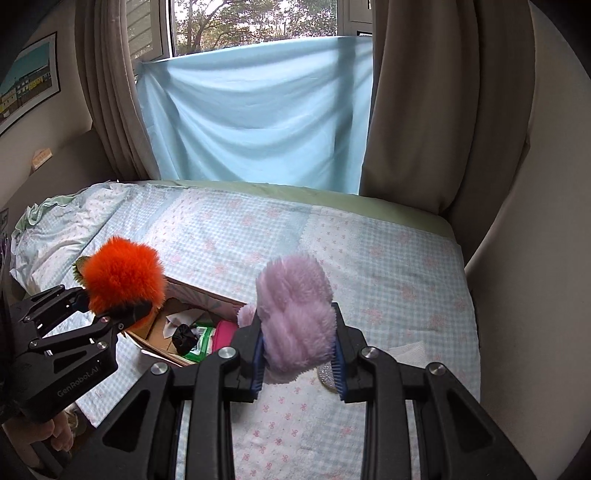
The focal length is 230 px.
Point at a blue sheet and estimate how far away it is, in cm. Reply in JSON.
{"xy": [273, 112], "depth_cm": 85.6}
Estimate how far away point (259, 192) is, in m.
0.85
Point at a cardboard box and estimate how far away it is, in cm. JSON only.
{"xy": [181, 295], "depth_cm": 51.5}
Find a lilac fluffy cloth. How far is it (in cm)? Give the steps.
Location: (294, 292)
Opposite edges: (261, 322), (334, 312)
Size in pixels = sqrt((334 - 261)^2 + (322 - 312)^2) = 74 px
Real size ≈ 3.3 cm
Depth = focal length * real size / size in pixels = 230 * 3.3 / 74 = 10.3 cm
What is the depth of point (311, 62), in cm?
65.6
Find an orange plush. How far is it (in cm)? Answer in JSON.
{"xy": [126, 272], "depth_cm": 12.3}
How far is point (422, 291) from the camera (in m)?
0.53
